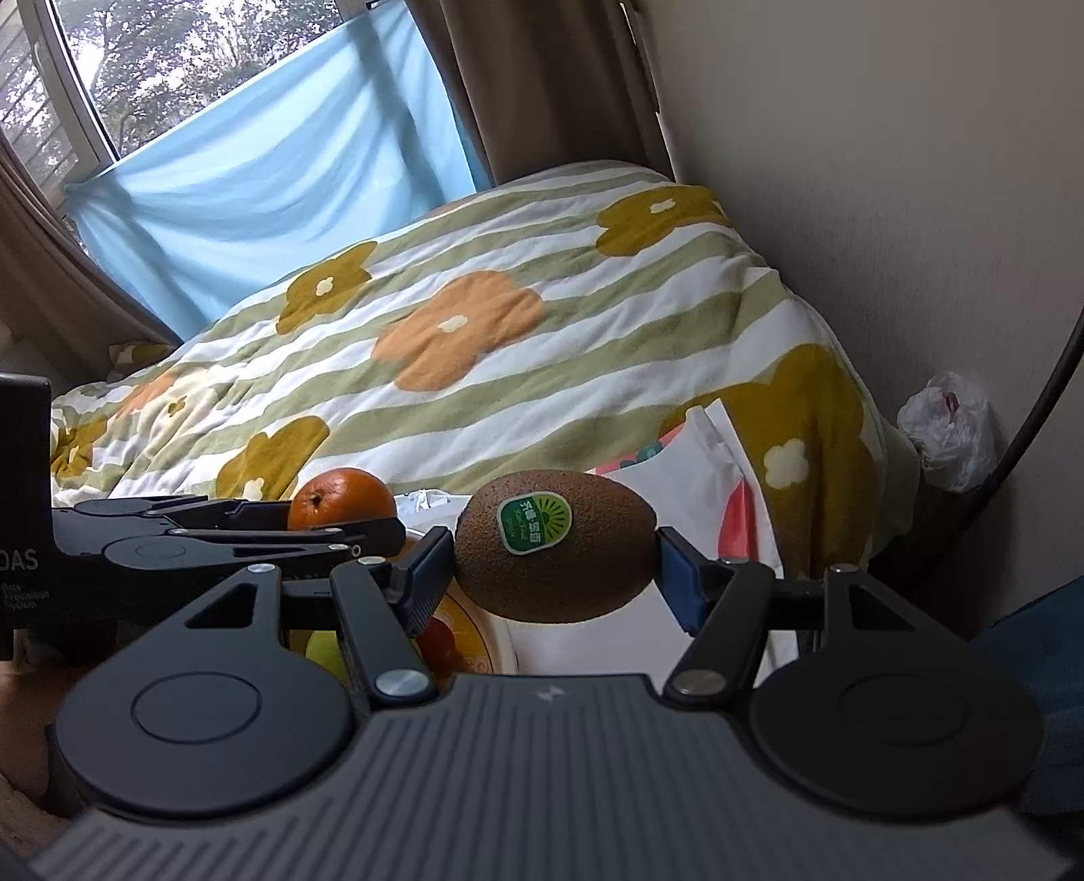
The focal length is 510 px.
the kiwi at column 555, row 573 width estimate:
5.3cm.
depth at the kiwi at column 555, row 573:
12.0cm.
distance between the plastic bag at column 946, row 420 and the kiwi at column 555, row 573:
63.7cm.
